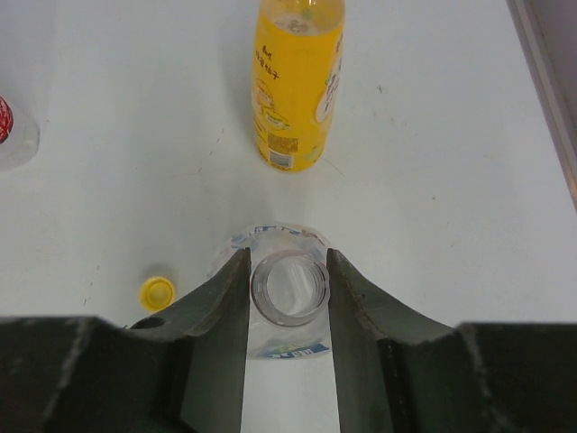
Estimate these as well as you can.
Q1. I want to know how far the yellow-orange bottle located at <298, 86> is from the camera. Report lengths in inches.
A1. 8.5

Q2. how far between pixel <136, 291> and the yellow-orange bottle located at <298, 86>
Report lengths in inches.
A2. 9.0

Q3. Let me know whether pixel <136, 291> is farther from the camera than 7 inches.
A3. yep

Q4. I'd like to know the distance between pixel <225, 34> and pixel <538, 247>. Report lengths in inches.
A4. 15.4

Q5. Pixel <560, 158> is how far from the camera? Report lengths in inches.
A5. 14.5

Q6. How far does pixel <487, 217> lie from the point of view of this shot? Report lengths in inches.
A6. 13.7

